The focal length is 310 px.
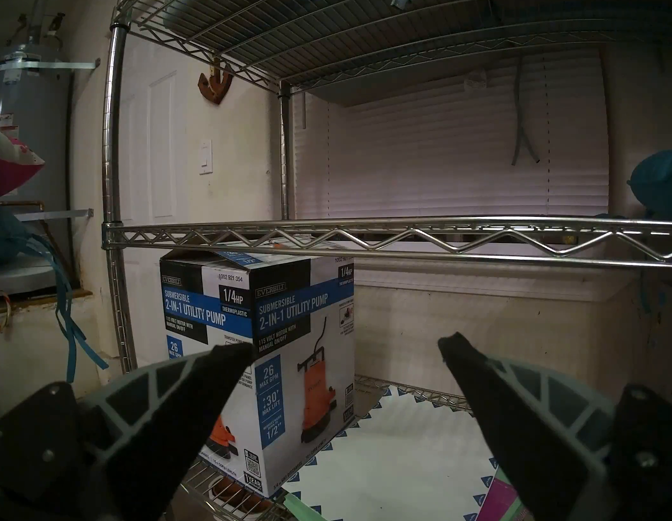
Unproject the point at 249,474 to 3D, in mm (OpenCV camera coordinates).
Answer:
(-125, 302, 405)

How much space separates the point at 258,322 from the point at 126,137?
157.2cm

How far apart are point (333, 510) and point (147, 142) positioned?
5.059 ft

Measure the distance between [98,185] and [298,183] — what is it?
1.318 meters

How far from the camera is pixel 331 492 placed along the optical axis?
0.365 metres

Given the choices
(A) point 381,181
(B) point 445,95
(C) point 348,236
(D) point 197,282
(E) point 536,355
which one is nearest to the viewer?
(C) point 348,236

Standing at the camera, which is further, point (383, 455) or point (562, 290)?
point (562, 290)

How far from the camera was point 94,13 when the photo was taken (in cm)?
152.2

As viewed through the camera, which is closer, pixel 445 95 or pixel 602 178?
pixel 602 178

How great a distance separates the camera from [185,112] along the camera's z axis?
113.1 cm

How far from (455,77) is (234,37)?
0.505 m

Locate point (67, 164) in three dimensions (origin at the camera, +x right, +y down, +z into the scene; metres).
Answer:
(-1.712, -0.612, 1.729)

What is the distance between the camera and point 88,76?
61.74 inches

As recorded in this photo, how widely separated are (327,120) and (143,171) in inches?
38.23

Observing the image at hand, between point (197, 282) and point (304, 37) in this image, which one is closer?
point (197, 282)

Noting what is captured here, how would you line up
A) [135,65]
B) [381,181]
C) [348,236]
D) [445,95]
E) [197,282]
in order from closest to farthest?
[348,236], [197,282], [445,95], [381,181], [135,65]

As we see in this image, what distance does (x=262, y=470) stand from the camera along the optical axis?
1.269 ft

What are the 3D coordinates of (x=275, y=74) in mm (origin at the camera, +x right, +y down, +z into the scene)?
(-146, -446, 713)

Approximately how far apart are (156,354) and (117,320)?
47.64 inches

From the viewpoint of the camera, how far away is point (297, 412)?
0.439 m

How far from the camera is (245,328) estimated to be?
36.4cm

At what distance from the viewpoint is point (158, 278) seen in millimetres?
1359

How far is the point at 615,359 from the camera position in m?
0.538
